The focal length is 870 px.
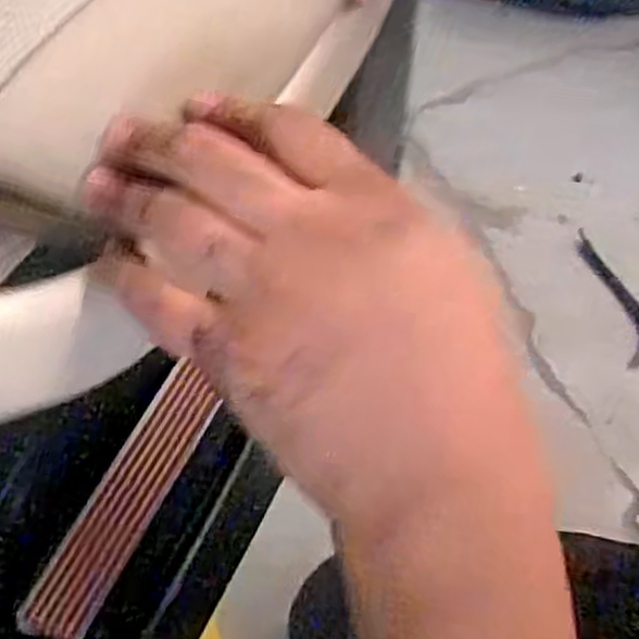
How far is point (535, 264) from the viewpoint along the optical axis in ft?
4.305

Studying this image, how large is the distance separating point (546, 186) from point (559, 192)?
2.3 centimetres

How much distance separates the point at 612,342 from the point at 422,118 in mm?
510

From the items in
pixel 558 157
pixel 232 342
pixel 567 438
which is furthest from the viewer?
pixel 558 157

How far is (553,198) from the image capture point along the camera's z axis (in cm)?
138.2

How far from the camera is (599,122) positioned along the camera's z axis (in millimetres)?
1458

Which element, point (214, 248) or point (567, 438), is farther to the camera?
point (567, 438)

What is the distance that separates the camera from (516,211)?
1376 millimetres

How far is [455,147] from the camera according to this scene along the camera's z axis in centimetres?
143.9

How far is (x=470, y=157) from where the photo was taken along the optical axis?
1431 mm

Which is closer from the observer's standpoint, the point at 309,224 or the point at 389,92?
the point at 309,224

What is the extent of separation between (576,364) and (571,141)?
0.437 meters

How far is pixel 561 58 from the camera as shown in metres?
1.529

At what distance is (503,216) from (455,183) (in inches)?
3.72

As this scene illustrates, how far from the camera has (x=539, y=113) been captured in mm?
1471

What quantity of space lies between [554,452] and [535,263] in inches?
12.97

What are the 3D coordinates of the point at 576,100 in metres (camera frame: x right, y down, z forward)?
(0.435, -0.371, 1.483)

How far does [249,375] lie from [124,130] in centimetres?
10.7

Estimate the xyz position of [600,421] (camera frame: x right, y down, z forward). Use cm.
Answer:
(35.8, 12.9, 113.2)

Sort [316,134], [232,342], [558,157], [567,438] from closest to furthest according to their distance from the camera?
[232,342] < [316,134] < [567,438] < [558,157]

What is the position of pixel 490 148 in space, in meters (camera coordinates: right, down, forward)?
(0.282, -0.283, 1.441)

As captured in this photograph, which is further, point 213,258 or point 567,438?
point 567,438

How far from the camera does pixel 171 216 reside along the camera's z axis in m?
0.261
